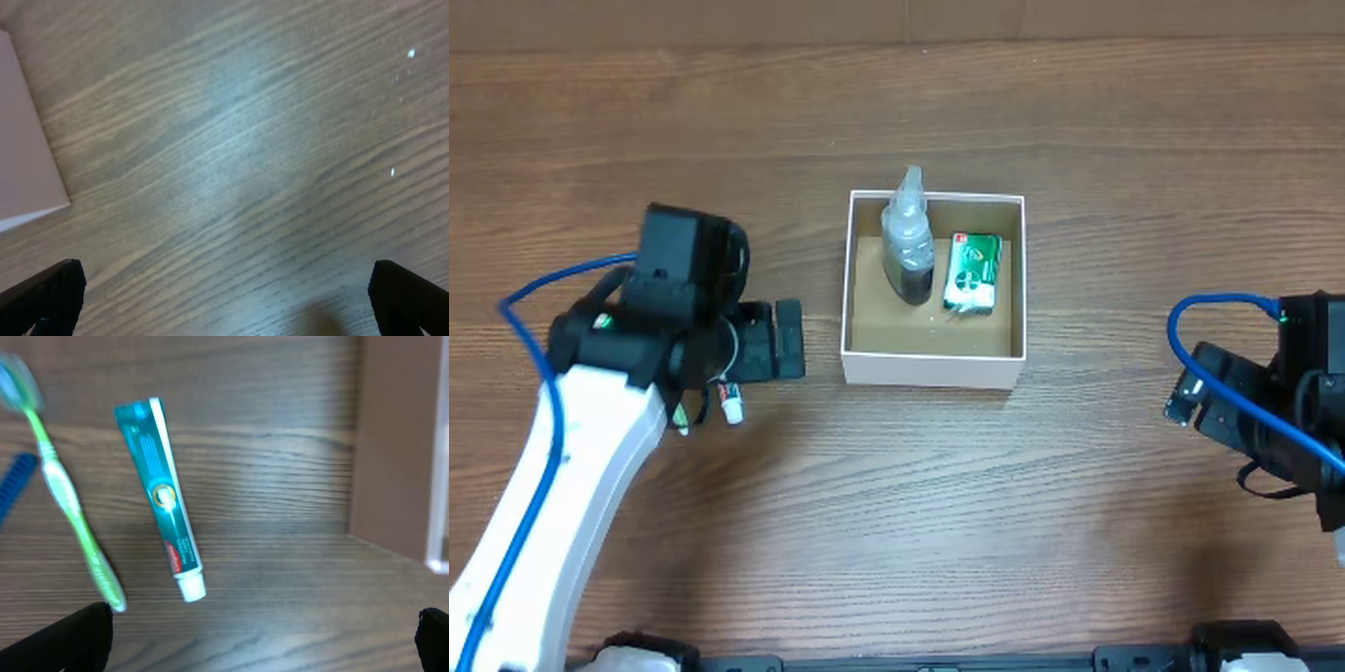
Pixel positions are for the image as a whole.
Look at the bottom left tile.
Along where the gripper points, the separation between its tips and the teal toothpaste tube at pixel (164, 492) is 4.9 inches.
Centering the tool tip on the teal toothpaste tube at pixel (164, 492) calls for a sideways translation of 2.7 inches to the left.
